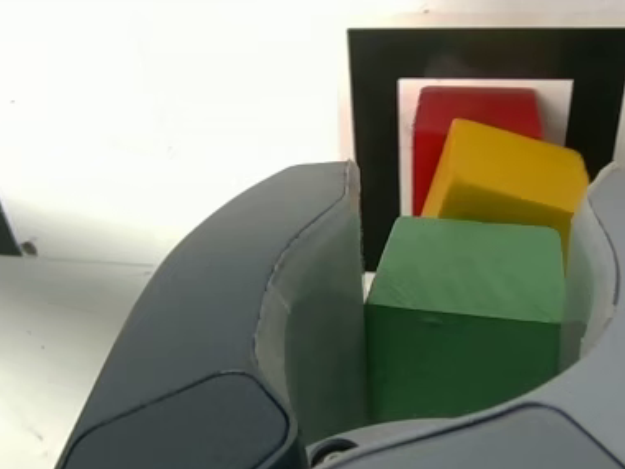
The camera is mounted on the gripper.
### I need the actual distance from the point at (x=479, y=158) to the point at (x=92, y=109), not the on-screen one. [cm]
16.9 centimetres

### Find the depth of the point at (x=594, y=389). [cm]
6.1 centimetres

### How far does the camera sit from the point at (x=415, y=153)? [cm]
20.8 centimetres

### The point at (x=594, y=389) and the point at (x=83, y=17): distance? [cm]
23.9 centimetres

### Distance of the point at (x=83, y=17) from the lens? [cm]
24.8 centimetres

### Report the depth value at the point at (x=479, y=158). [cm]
17.2 centimetres

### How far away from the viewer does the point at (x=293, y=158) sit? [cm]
26.0 centimetres

